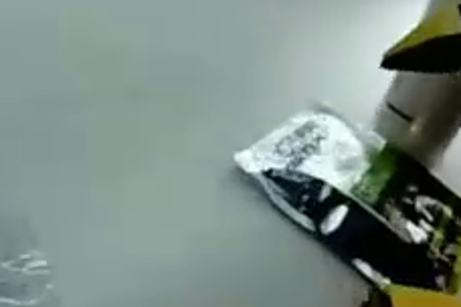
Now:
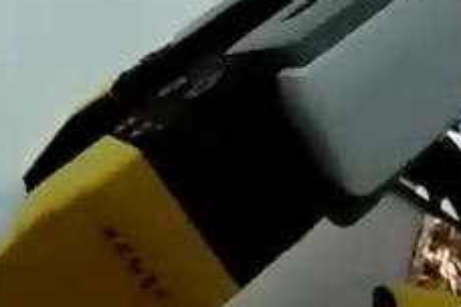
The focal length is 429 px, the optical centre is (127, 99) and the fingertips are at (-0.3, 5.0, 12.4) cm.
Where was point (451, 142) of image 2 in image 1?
[406, 231]
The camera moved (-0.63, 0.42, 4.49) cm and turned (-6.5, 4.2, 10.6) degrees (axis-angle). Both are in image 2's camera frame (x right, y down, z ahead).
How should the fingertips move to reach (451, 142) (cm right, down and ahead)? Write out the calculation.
In image 1: (406, 231)
Lens distortion: too large to triangulate
Estimated depth ≈ 17.2 cm
Right of the camera ≈ 16.5 cm
Down from the camera ≈ 2.2 cm
Offset = (right, down, depth) - fingertips = (16.5, 2.2, 17.2) - (-0.3, 5.0, 12.4) = (16.8, -2.8, 4.8) cm
Between the fingers? no
